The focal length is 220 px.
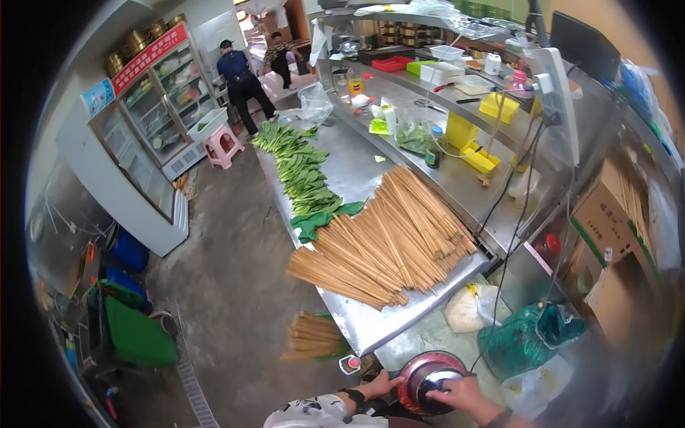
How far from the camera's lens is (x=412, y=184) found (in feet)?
2.957

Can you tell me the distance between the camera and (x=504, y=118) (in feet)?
1.809

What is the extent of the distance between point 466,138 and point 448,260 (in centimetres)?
54.7

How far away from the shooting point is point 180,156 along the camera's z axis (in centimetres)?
210.4

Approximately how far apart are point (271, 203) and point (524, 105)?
2.907m

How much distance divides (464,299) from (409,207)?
0.411 metres

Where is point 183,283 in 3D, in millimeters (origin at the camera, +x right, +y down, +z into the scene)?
(-1707, 639, 1484)

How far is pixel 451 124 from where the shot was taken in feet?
2.897

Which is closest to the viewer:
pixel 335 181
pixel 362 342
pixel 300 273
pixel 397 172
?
pixel 362 342

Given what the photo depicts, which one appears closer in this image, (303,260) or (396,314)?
(396,314)

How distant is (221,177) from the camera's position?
87.59 inches

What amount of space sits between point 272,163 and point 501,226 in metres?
1.246

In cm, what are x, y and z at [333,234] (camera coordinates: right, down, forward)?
(-12.0, 7.3, 85.8)

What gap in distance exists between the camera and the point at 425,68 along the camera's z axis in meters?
0.728

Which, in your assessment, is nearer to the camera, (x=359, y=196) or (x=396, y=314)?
(x=396, y=314)

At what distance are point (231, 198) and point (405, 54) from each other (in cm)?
203.4

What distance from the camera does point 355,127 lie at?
1291mm

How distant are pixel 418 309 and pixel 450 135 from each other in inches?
29.88

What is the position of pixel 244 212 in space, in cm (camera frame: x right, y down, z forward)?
(-114.4, -3.4, 188.4)

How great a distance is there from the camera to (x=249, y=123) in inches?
103.52

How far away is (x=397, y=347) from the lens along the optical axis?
2.358 ft

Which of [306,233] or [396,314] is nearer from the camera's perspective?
[396,314]

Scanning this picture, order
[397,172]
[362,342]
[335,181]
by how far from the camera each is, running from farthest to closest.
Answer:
[335,181]
[397,172]
[362,342]
